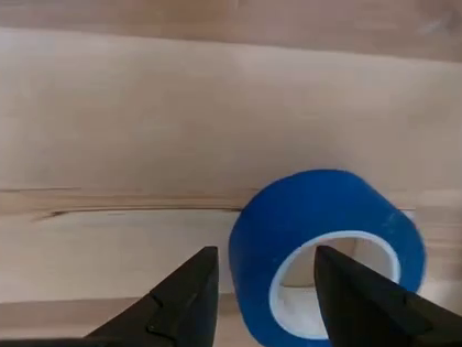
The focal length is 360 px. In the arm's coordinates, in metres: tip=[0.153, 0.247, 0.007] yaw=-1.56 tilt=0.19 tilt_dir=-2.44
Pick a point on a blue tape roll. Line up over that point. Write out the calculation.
Blue tape roll: at (320, 205)
Where the gripper would land: (272, 258)
Gap right in the image ≈ 0.016 m
Gap up in the image ≈ 0.014 m
Image right, in the arm's axes = (cos(yaw), sin(yaw)) = (cos(-1.56), sin(-1.56)) = (0.011, -1.000)
Image up, in the arm's axes = (-sin(yaw), cos(yaw)) = (1.000, 0.011)
Move = gap right · image right + gap up · image up = 0.016 · (0.011, -1.000) + 0.014 · (1.000, 0.011) = (0.014, -0.016) m
Goal = tip + move = (0.153, 0.247) + (0.014, -0.016) = (0.167, 0.231) m
Length of the move = √(0.014² + (-0.016)²) = 0.021 m
Lined up before moving (within 0.02 m)? 0.021 ≥ 0.02, so no
